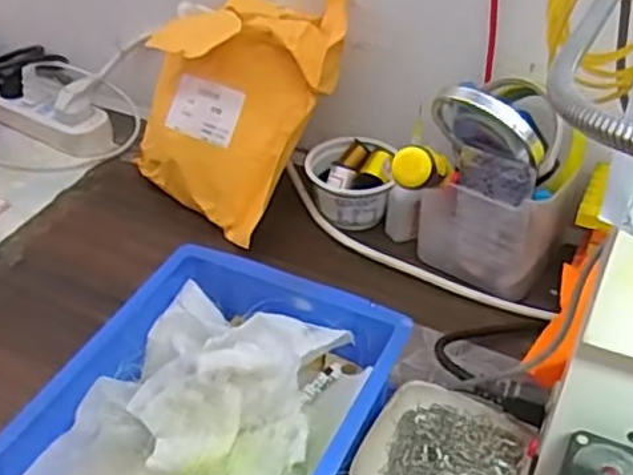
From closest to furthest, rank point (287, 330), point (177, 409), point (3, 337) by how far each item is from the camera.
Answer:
point (177, 409) < point (287, 330) < point (3, 337)

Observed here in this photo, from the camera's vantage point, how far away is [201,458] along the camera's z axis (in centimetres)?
42.5

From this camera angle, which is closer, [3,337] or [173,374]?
[173,374]

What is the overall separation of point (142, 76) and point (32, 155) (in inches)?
5.49

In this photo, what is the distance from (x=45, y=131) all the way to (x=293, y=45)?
0.306m

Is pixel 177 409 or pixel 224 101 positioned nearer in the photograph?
pixel 177 409

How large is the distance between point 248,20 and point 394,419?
0.343 metres

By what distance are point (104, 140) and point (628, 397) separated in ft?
1.920

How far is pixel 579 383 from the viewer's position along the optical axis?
14.39 inches

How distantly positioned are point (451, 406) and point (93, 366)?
23.2 centimetres

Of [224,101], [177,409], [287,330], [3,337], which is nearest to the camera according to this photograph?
[177,409]

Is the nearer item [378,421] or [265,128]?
[378,421]

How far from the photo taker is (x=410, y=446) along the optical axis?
0.475 meters

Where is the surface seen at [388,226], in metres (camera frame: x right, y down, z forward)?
(0.063, -0.009, 0.650)

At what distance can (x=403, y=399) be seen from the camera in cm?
49.4

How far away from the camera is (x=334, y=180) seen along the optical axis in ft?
2.112

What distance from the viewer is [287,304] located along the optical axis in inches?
20.09

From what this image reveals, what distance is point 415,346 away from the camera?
562 millimetres

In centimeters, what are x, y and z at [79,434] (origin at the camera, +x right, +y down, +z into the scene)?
(-14.4, 11.9, 44.7)

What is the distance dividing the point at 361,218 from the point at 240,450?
0.277 m

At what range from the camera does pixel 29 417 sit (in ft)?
1.391

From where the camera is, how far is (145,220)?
69.0cm

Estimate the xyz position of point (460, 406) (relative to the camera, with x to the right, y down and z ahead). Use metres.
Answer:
(0.095, 0.112, 0.491)
